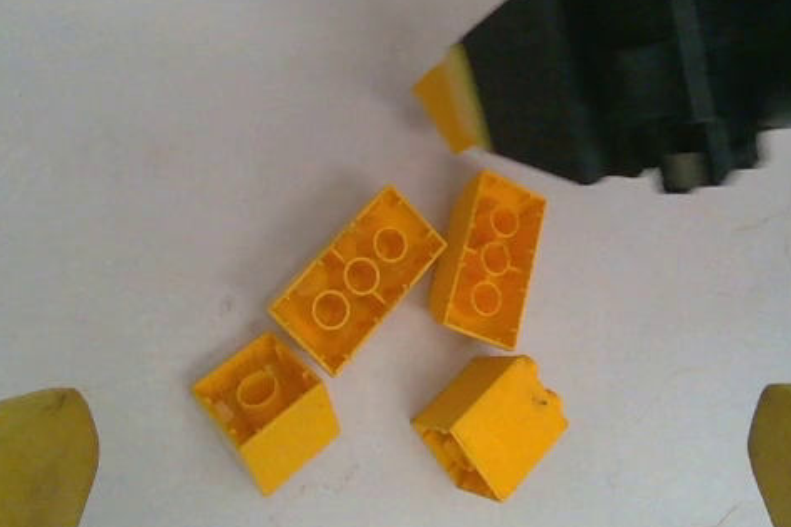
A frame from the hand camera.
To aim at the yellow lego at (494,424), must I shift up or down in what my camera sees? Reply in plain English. Go down.
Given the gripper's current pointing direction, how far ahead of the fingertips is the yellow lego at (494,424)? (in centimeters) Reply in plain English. 9.6 centimetres or so.
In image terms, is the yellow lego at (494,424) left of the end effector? No
